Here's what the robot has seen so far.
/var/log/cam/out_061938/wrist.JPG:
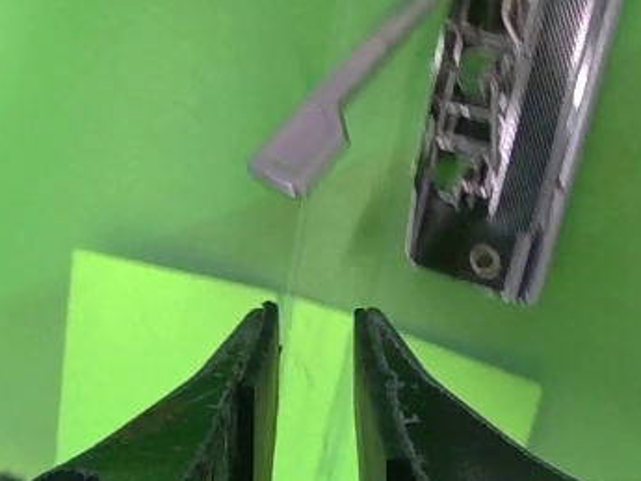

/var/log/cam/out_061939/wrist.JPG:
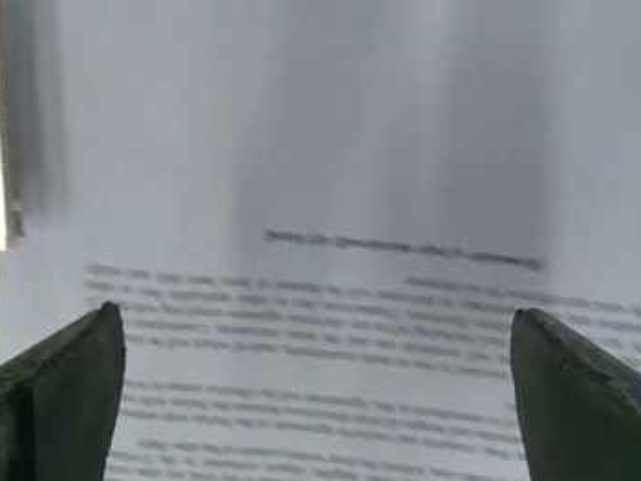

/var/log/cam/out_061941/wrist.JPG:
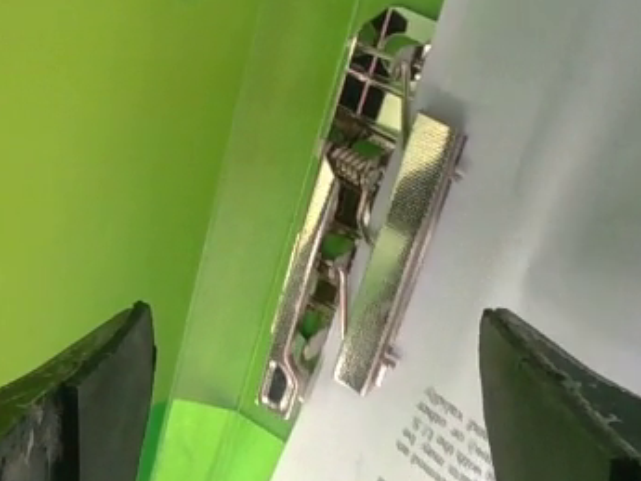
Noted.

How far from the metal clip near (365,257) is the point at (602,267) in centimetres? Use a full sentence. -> The real-world distance between the point at (602,267) and the metal clip near (365,257) is approximately 5.2 centimeters.
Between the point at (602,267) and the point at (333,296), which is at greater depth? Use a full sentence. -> Depth comparison of the point at (602,267) and the point at (333,296): the farther is the point at (333,296).
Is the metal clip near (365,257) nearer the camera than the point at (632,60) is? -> Nope
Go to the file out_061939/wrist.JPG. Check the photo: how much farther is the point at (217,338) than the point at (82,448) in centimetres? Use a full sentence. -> Along the optical axis, the point at (217,338) is offset behind the point at (82,448) by 9.6 centimeters.
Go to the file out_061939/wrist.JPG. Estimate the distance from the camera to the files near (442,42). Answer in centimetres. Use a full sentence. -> In camera coordinates, the files near (442,42) have a depth of 18.8 centimeters.
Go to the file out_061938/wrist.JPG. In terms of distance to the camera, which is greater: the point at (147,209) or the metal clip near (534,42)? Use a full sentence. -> Out of the point at (147,209) and the metal clip near (534,42), the one further from the camera is the point at (147,209).
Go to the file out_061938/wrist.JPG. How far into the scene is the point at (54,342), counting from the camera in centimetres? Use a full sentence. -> The point at (54,342) sits 21.7 centimeters from the camera.
